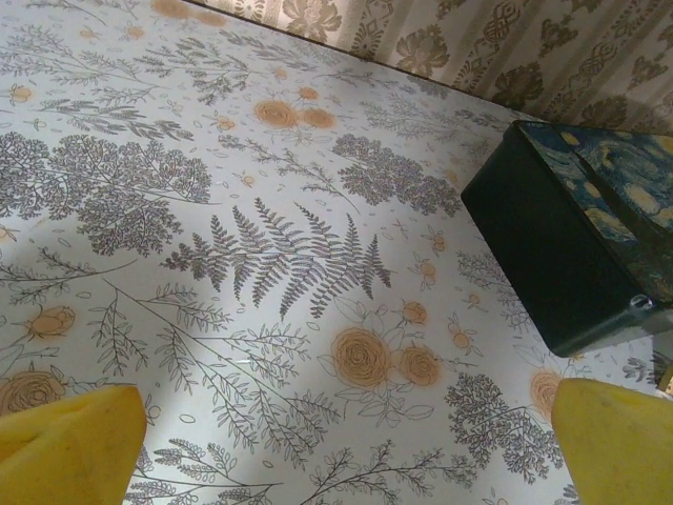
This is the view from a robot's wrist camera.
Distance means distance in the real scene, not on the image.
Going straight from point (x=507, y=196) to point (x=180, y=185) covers 26.0 cm.
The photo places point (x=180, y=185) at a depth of 29.6 cm.
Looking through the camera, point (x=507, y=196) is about 34.1 cm away.
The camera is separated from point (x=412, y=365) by 27.0 cm.
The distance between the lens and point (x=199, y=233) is 27.8 cm.
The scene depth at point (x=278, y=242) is 29.4 cm.
